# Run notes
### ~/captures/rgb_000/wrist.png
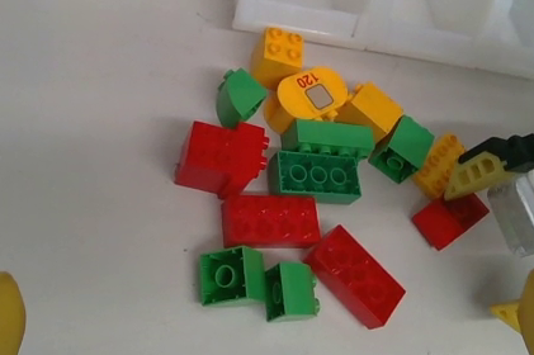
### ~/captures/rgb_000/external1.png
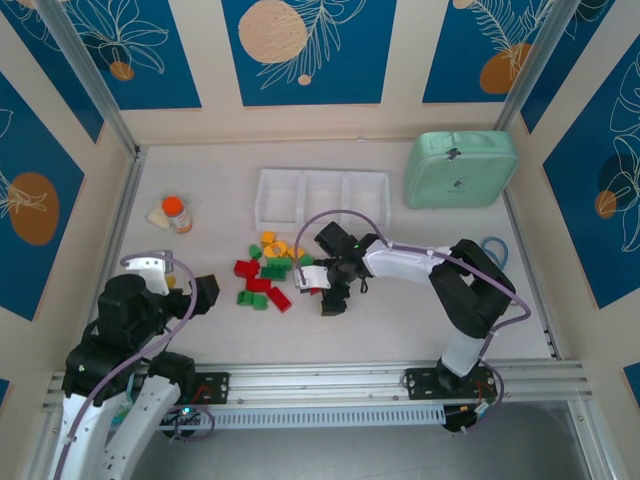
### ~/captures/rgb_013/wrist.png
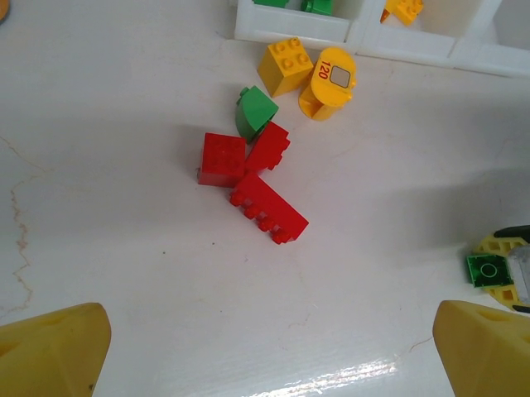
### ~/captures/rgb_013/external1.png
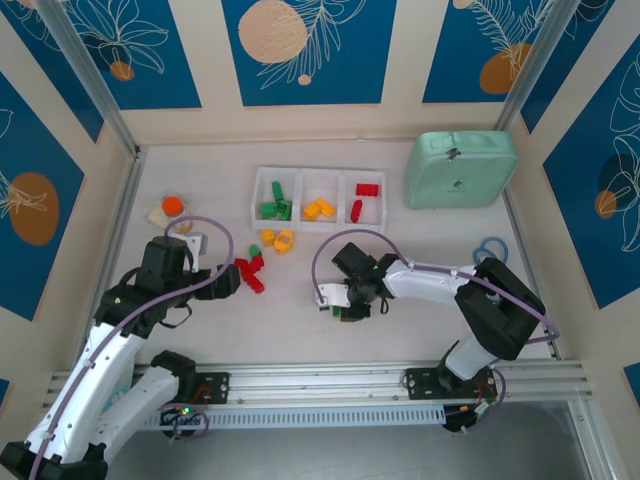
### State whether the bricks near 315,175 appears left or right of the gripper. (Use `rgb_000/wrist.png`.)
Right.

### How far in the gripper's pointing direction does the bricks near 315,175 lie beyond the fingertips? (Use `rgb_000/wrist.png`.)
240 millimetres.

